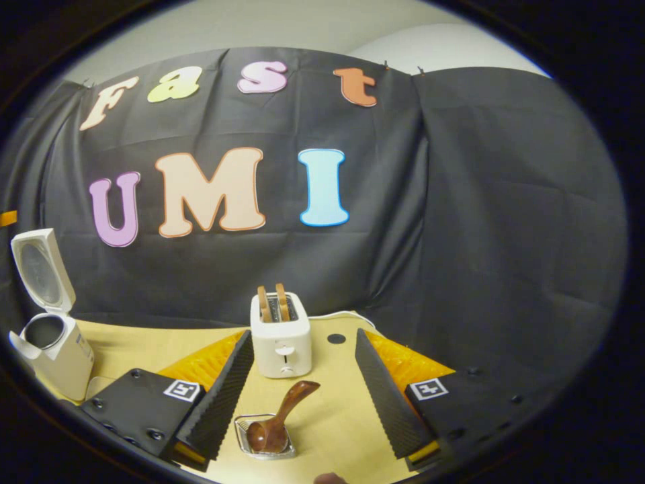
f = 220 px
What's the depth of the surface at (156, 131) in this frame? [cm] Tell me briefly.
Roughly 50.4 centimeters from the viewpoint.
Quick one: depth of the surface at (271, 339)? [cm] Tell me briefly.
Roughly 37.1 centimeters.
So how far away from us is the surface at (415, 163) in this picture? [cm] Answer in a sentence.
The depth is 83.4 centimeters.
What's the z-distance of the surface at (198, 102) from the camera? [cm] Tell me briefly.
Estimated at 54.1 centimeters.
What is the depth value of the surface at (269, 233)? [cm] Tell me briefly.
Around 72.5 centimeters.
